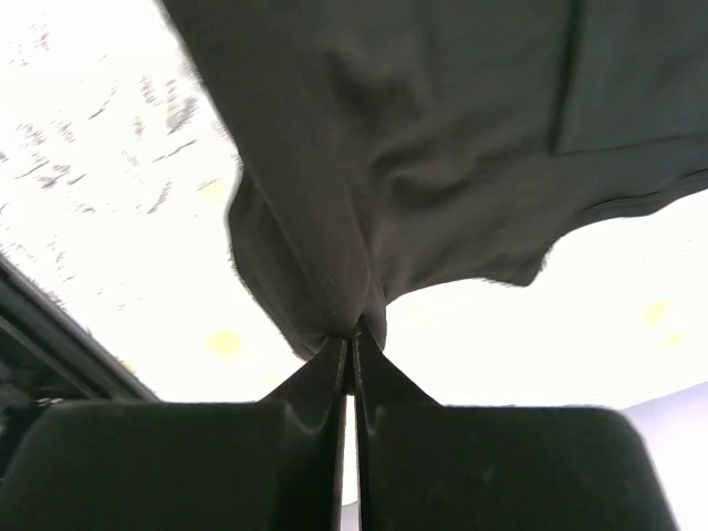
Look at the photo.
[request] depth from camera for the spot at 199,293
a) 18.1 inches
b) 10.0 inches
[reply] b
[request] Could you work out the distance between the spot at 491,231 and the spot at 424,284?
a) 3.7 inches
b) 2.0 inches
[reply] b
[request] What is the depth value of the spot at 632,99?
a) 8.6 inches
b) 4.2 inches
[reply] a
[request] How far apart, point to point, are the spot at 520,114 and the spot at 489,193?
a) 0.9 inches
b) 1.7 inches
[reply] b
[request] What's the range from the camera to the spot at 691,43?
a) 12.4 inches
b) 8.2 inches
[reply] b
[request] What depth does the camera see the spot at 491,231 at?
a) 10.0 inches
b) 5.8 inches
[reply] a
[request] Guess how far the spot at 489,193 is from the lens.
a) 9.4 inches
b) 5.6 inches
c) 3.4 inches
[reply] a
[request] Which of the spot at 520,114 or the spot at 424,284 is the shorter distance from the camera?
a) the spot at 520,114
b) the spot at 424,284
[reply] a
